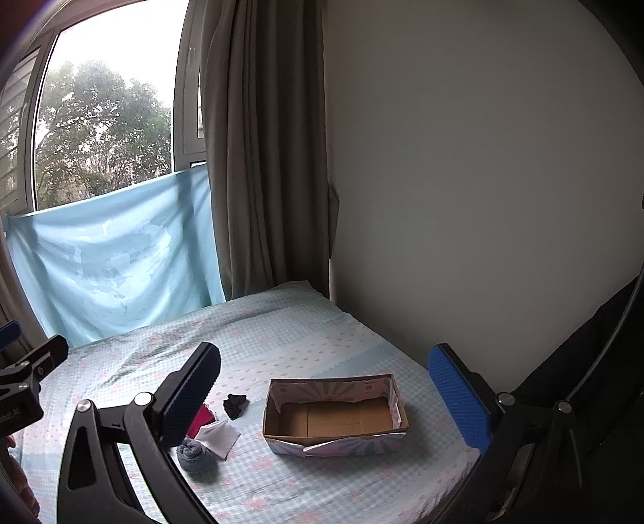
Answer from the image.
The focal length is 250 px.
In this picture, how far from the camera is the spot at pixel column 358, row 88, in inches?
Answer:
31.0
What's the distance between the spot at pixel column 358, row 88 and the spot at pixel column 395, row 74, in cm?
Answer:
20.3
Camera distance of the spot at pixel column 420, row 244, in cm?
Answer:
78.7
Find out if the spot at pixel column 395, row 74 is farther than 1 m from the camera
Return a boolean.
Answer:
False
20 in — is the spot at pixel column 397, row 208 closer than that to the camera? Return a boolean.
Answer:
False
